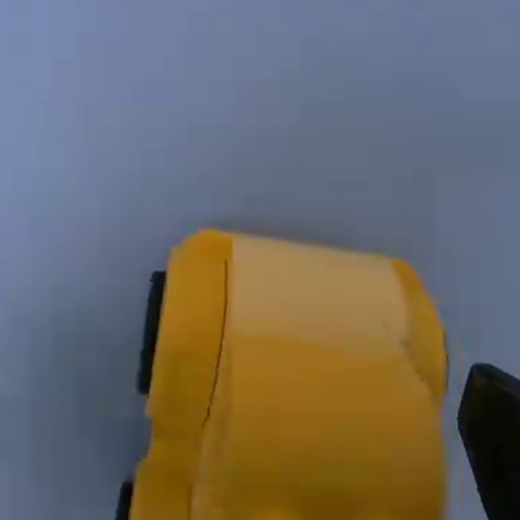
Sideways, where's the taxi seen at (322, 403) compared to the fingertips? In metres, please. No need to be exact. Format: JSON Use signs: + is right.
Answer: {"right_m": 0.02}
